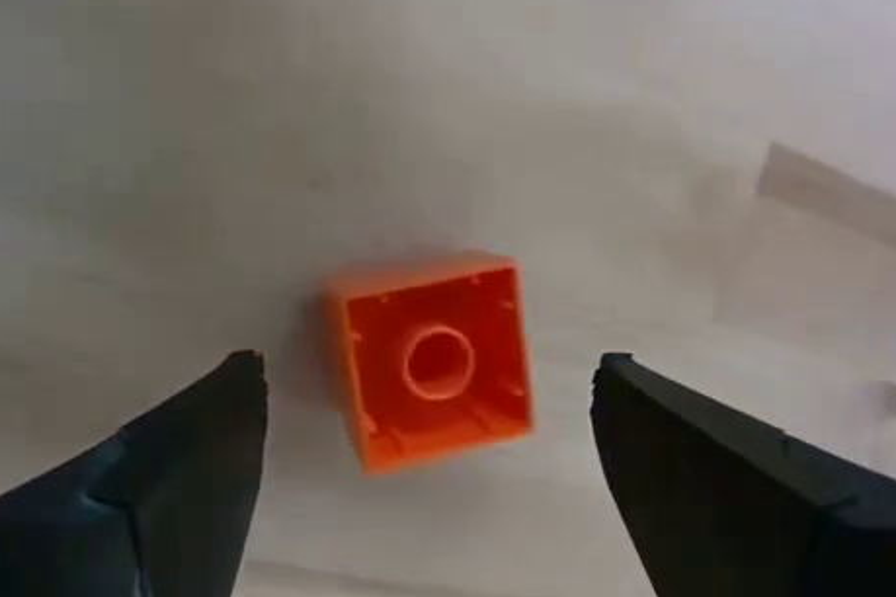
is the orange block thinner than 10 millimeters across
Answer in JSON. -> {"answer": false}
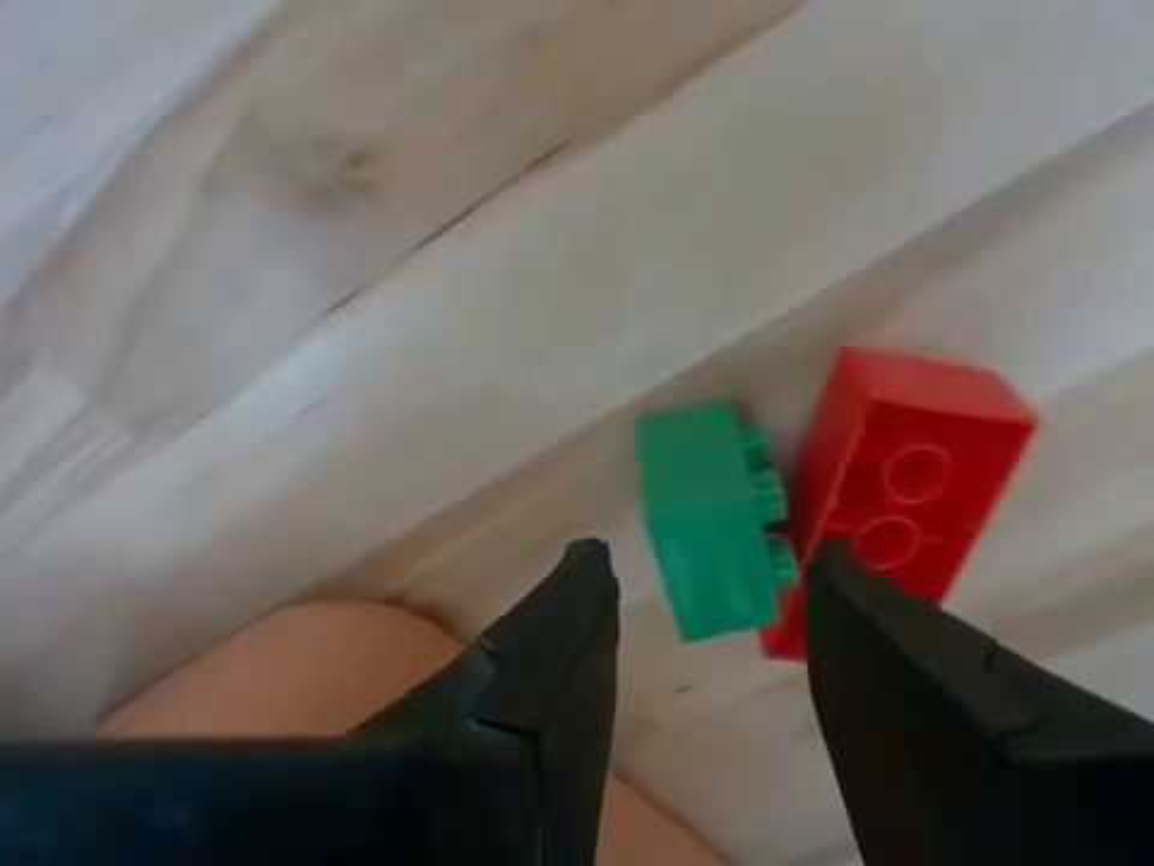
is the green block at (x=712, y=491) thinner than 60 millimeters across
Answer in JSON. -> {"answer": true}
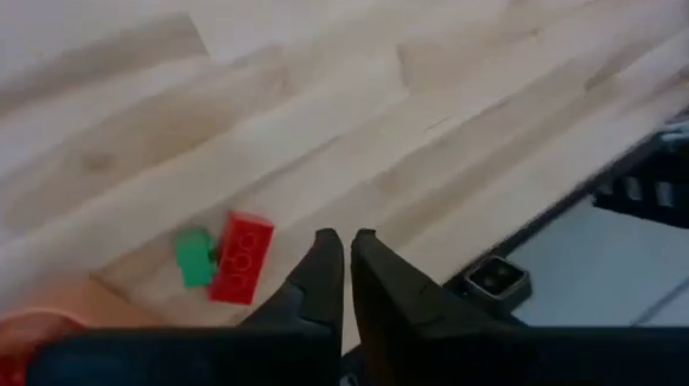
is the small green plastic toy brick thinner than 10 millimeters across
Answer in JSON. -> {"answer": false}
